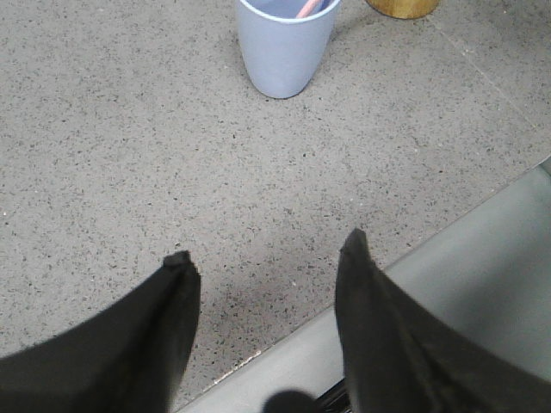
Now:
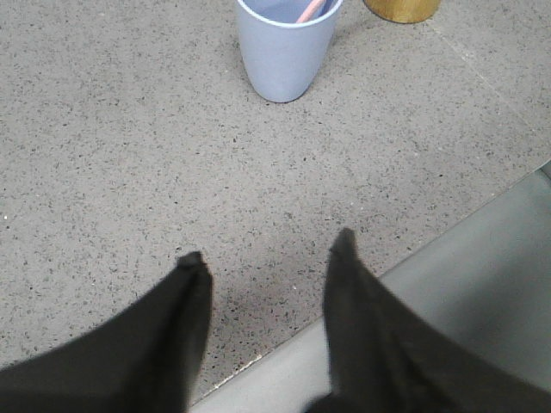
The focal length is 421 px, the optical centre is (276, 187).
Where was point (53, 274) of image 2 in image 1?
[52, 270]
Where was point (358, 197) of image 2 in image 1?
[358, 193]
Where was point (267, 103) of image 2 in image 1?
[266, 99]
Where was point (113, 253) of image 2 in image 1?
[112, 249]
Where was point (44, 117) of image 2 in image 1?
[43, 113]
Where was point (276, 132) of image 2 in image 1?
[276, 128]
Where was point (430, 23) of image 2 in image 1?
[431, 19]
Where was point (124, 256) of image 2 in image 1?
[123, 252]
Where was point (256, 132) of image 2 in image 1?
[256, 128]
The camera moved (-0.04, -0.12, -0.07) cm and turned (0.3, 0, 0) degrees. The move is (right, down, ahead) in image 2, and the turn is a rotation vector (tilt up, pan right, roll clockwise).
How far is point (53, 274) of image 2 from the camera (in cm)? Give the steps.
Same point in image 1: (52, 270)
Lens distortion: small
With the camera's turn undone = (52, 270) rotated by (-0.3, 0, 0) degrees = (52, 272)
Parallax in y = 272 - 274 = -2 px, too small to triangulate
Estimated depth ≈ 30.9 cm
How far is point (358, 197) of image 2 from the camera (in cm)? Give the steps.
Same point in image 1: (358, 193)
Lens distortion: small
With the camera's turn undone = (358, 193) rotated by (-0.3, 0, 0) degrees = (358, 195)
Parallax in y = 195 - 197 = -2 px, too small to triangulate
Estimated depth ≈ 34.6 cm
